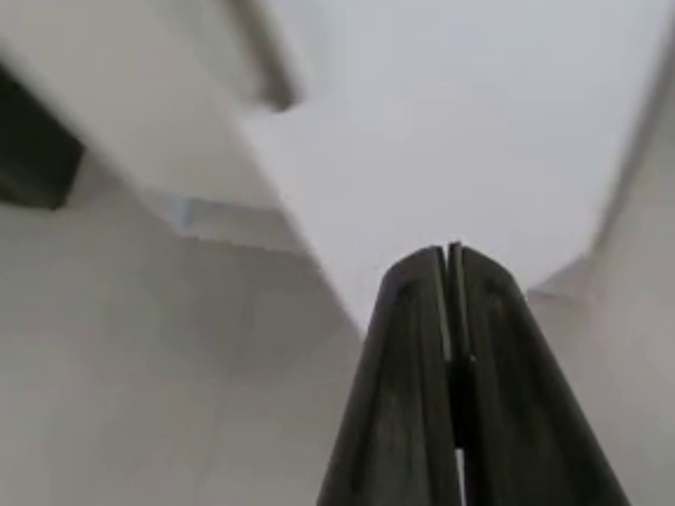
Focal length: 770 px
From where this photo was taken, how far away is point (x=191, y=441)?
about 38 in
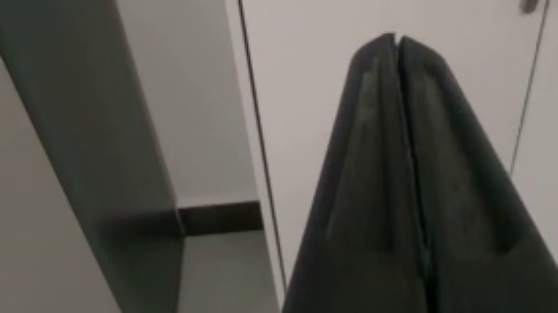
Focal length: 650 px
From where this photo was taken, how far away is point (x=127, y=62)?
about 32 in
